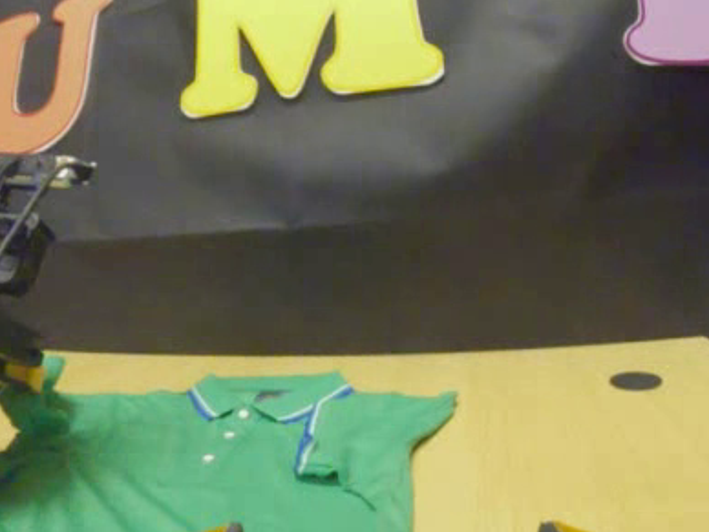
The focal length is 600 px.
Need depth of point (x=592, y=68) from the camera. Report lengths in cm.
59.1
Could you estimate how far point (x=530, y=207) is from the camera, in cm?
64.6
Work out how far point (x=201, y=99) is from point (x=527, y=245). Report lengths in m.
0.461
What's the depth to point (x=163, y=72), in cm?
73.4
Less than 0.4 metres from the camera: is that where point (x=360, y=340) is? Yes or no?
no
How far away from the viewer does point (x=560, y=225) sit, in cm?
64.4
